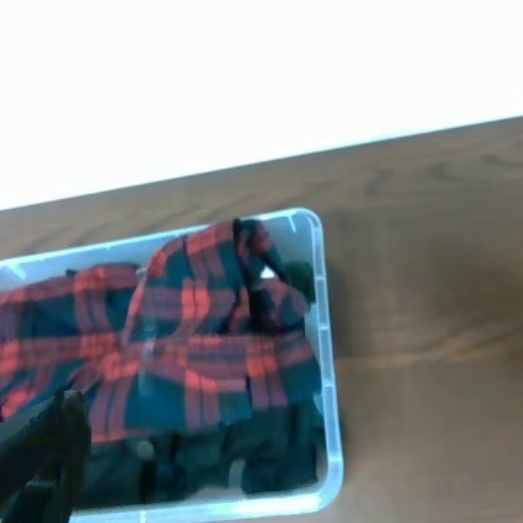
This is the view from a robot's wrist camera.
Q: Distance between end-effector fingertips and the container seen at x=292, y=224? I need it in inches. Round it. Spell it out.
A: Sixteen inches
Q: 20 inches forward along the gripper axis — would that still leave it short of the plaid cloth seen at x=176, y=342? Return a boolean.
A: False
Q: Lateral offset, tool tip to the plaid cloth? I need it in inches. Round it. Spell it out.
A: Left five inches
